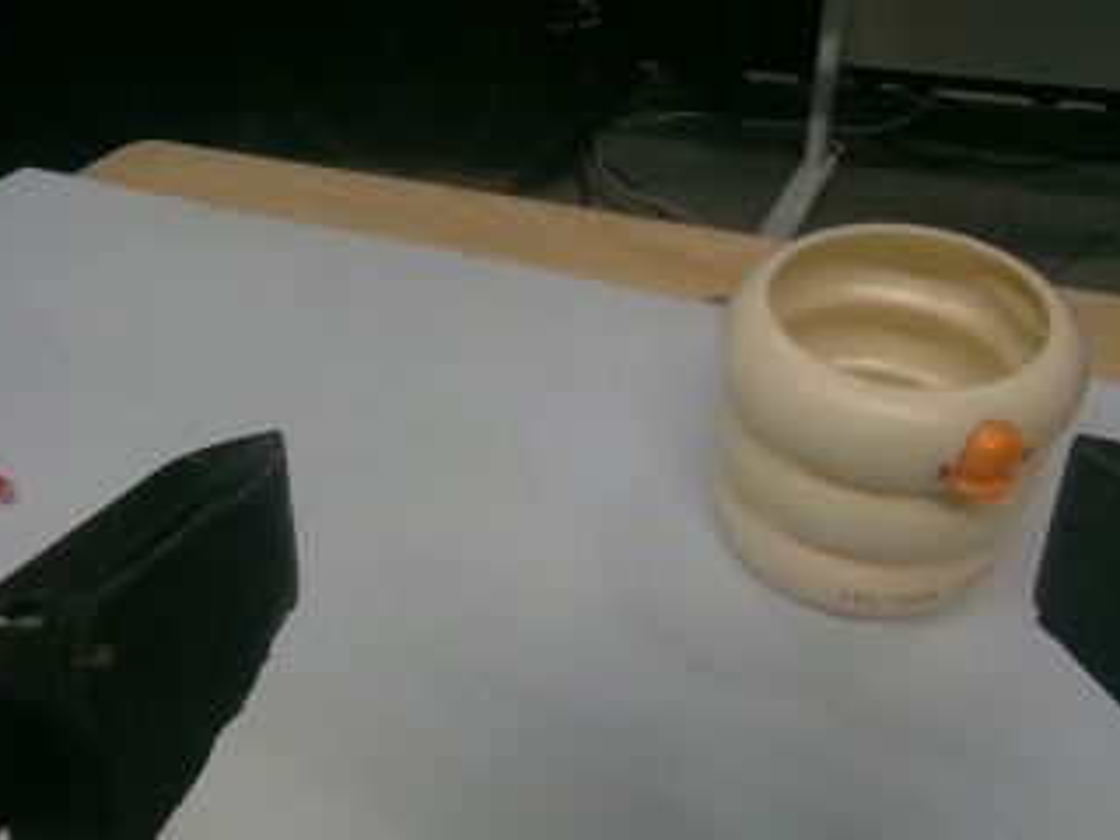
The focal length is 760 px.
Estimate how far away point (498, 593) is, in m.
0.275
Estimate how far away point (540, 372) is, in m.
0.359
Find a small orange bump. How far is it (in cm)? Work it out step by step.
Pixel: (992, 449)
Edges: (972, 500), (1007, 420)
Size in the image = √((1007 - 972)² + (500 - 420)²) = 87 px
True size ≈ 2.2 cm
Depth = focal length · true size / size in the image = 760 · 2.2 / 87 = 19.2 cm
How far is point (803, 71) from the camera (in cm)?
169.9
